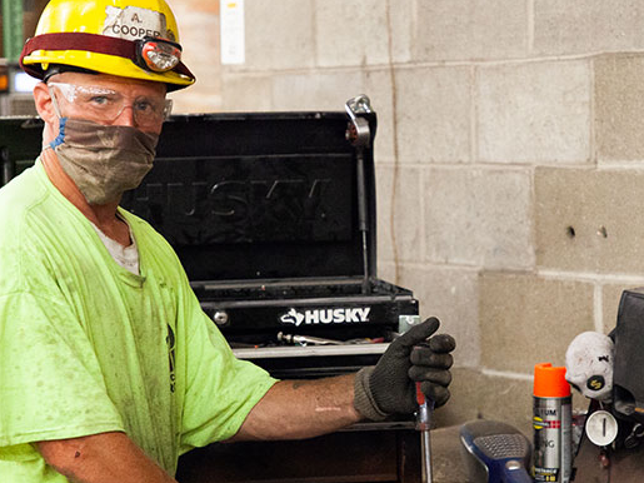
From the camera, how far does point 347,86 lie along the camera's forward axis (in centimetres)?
411

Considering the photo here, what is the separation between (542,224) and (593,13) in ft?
1.73

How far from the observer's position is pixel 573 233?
3.52m

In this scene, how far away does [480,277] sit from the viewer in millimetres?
3775

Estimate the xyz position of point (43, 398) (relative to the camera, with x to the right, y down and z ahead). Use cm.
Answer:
(-40, 23, 215)

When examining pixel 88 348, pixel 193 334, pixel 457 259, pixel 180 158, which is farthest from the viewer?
pixel 457 259

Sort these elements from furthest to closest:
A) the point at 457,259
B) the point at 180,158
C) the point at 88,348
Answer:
1. the point at 457,259
2. the point at 180,158
3. the point at 88,348

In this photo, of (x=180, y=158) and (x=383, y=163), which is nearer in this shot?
(x=180, y=158)

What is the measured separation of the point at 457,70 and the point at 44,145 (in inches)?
61.8

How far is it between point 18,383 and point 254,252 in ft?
3.63

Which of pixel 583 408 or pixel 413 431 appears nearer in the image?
pixel 413 431

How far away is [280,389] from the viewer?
2661 millimetres

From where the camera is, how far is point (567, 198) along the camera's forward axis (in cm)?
353

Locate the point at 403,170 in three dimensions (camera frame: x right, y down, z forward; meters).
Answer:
(0.22, -0.19, 3.97)

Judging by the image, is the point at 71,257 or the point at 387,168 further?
the point at 387,168

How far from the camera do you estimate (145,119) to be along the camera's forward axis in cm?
246

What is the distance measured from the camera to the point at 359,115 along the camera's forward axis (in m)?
3.18

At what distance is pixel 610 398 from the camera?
2.85 meters

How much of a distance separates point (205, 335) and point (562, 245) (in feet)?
4.00

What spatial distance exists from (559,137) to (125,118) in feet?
4.66

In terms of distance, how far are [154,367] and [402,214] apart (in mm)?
1617

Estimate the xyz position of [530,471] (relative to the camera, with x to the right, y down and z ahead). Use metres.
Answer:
(0.43, 0.47, 3.03)

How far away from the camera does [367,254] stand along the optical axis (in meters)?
3.24
